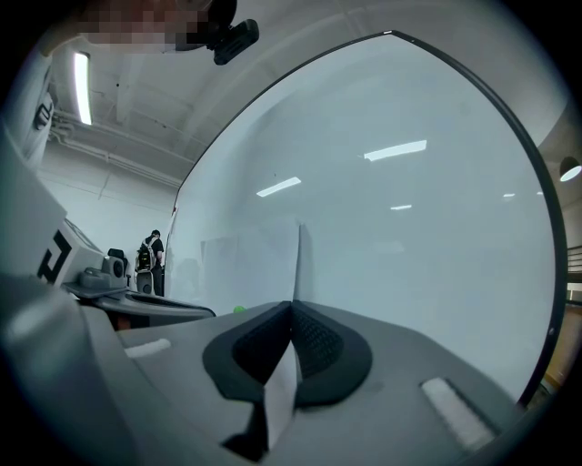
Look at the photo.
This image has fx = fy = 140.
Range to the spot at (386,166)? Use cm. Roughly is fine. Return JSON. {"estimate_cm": 9}
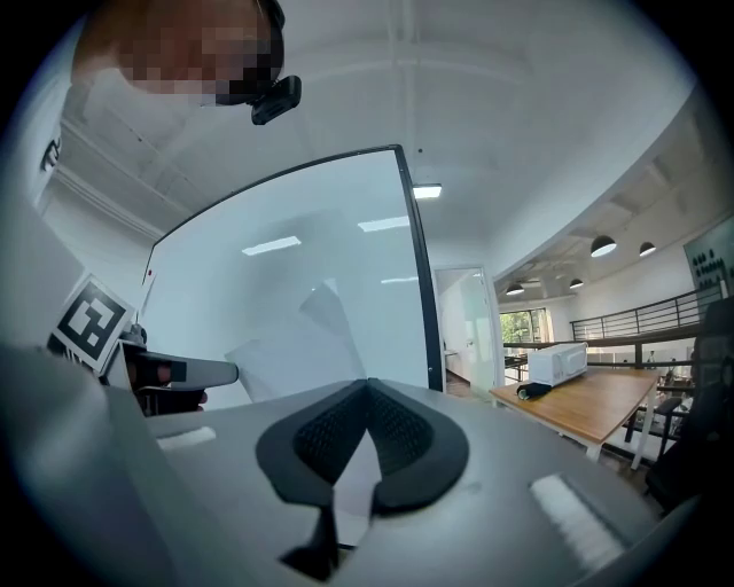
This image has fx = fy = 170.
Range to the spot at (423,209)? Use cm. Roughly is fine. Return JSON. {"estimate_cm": 288}
